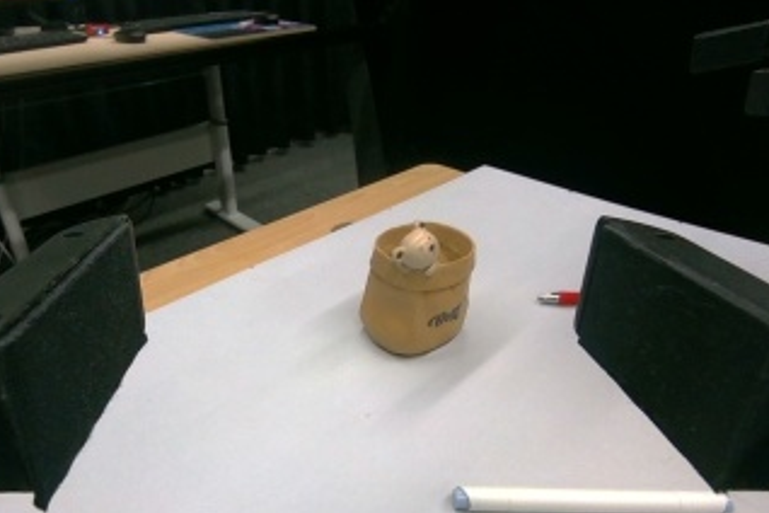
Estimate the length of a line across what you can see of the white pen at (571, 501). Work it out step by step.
Actual span ≈ 14.7 cm
Edges: (453, 500), (731, 504)
Apparent span = sqrt((731 - 453)^2 + (504 - 500)^2) = 278 px
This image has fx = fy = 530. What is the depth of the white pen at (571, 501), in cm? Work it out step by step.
Distance from the camera = focal length * actual span / apparent span = 530 * 14.7 / 278 = 28.0 cm
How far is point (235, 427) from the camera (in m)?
0.348
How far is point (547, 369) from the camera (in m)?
0.385
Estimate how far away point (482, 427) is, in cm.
34.1
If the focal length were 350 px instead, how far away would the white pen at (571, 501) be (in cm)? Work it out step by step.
Distance from the camera = focal length * actual span / apparent span = 350 * 14.7 / 278 = 18.5 cm
